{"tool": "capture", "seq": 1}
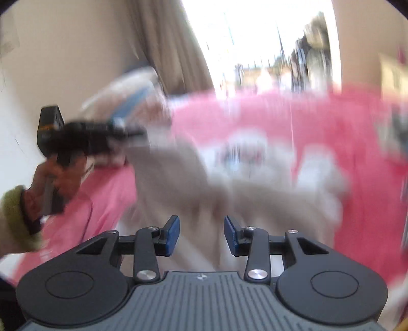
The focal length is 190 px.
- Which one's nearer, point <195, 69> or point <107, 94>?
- point <107, 94>
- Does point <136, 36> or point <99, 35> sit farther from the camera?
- point <136, 36>
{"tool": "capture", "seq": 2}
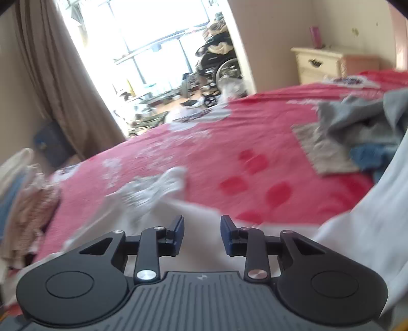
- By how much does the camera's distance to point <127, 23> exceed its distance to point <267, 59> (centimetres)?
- 96.1 centimeters
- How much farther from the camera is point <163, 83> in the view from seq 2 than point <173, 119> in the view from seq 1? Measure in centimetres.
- 219.3 centimeters
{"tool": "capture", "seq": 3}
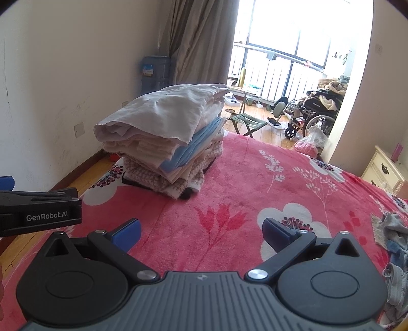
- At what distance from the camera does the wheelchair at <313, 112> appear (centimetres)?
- 185.4 centimeters
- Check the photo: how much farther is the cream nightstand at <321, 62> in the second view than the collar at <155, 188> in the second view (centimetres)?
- 48.4 centimeters
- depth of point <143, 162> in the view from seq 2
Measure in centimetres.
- 47.2 centimeters
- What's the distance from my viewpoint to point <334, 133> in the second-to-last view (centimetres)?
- 28.4 centimeters
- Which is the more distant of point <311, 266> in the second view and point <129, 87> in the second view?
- point <129, 87> in the second view
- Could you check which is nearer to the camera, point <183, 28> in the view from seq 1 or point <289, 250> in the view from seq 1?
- point <289, 250> in the view from seq 1
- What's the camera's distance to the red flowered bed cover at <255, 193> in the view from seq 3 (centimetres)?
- 56.5 centimeters
